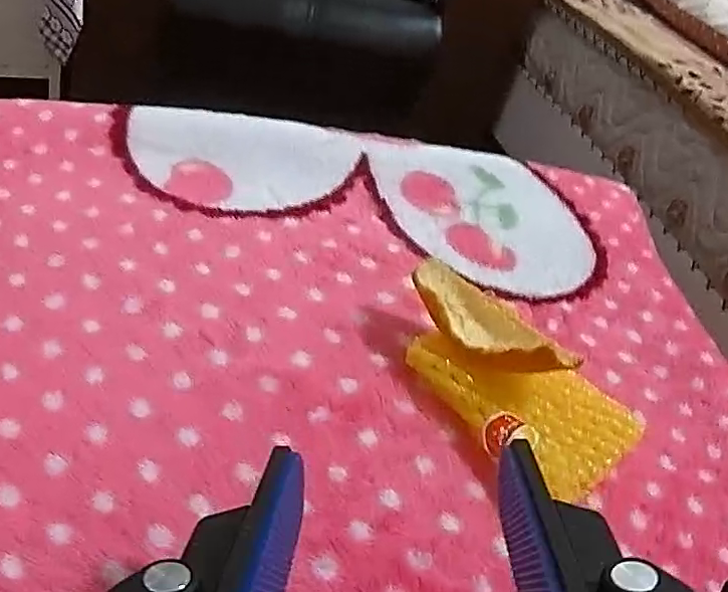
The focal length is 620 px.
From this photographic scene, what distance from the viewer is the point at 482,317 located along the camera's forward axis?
222 mm

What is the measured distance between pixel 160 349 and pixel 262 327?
3.8 centimetres

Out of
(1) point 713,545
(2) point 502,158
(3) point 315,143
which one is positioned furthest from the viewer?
(2) point 502,158

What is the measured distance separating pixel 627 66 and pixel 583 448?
35.73 inches

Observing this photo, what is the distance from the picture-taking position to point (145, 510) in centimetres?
15.3

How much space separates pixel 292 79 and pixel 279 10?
0.478 ft

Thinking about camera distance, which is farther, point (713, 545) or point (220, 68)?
point (220, 68)

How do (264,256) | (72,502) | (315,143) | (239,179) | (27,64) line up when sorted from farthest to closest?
(27,64) → (315,143) → (239,179) → (264,256) → (72,502)

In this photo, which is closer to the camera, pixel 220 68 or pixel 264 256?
pixel 264 256

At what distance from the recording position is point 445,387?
0.205 m

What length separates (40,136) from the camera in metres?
0.252

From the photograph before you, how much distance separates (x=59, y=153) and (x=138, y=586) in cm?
22.9

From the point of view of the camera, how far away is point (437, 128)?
1288 millimetres

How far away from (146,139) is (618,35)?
3.040 feet

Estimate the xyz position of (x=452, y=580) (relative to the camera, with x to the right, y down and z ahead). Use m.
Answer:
(0.024, 0.080, 0.160)

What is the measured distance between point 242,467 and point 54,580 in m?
0.064

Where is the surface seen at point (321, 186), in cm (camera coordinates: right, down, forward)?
(-2.0, -5.1, 28.6)

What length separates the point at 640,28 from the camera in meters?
0.992

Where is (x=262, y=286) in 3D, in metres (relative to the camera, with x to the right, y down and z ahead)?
(-0.038, -0.003, 0.229)

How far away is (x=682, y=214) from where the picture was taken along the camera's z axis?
791 mm

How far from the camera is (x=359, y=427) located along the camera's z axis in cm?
19.4

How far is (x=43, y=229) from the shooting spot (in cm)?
21.9

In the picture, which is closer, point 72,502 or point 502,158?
point 72,502
